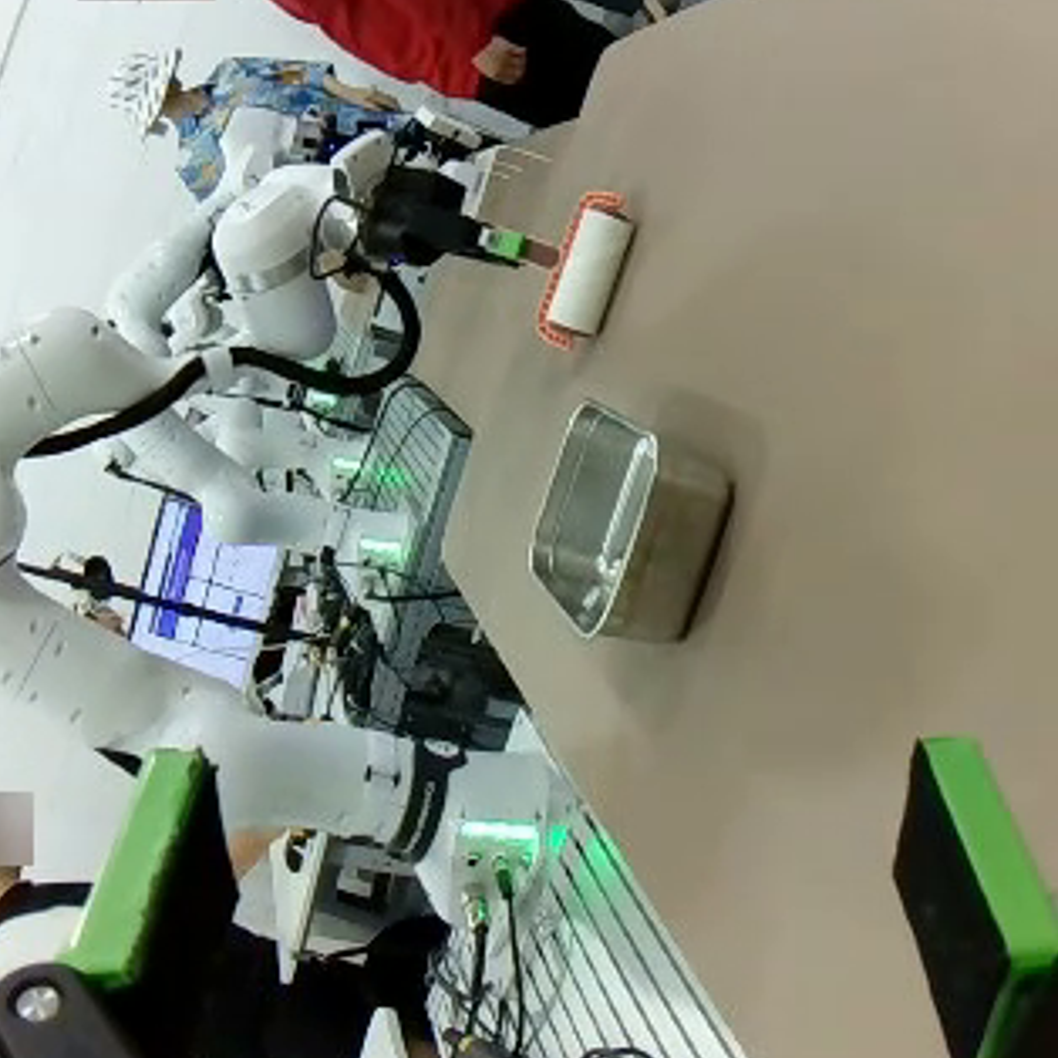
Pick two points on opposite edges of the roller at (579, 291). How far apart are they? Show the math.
Actual size ≈ 14.3 cm
Edge pixels: (559, 348), (615, 192)
Apparent size = √((615 - 559)² + (348 - 192)²) = 166 px
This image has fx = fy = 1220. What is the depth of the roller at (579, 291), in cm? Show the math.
Distance from the camera = focal length · actual size / apparent size = 1220 · 14.3 / 166 = 105.1 cm
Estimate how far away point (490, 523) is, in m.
1.175
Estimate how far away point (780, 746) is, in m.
0.579
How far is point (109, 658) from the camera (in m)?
1.079
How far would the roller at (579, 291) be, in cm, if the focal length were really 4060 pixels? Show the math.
Distance from the camera = focal length · actual size / apparent size = 4060 · 14.3 / 166 = 349.7 cm
